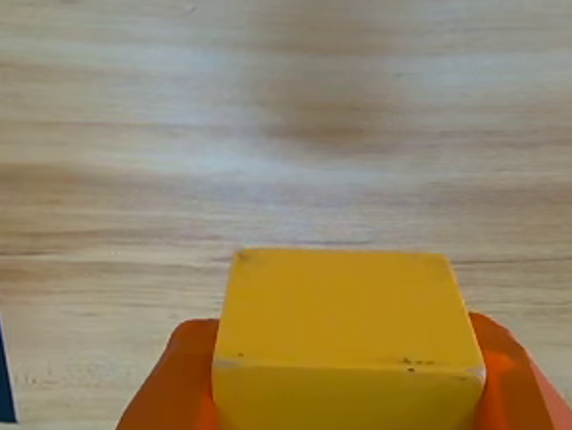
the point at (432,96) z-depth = 22.3 cm
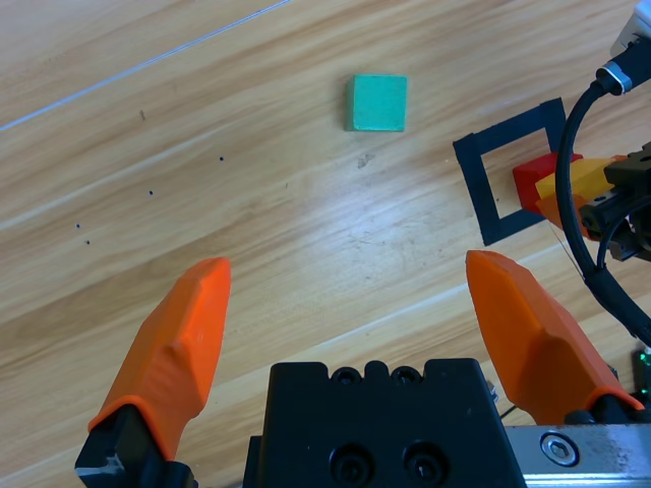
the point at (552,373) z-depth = 9.4 cm
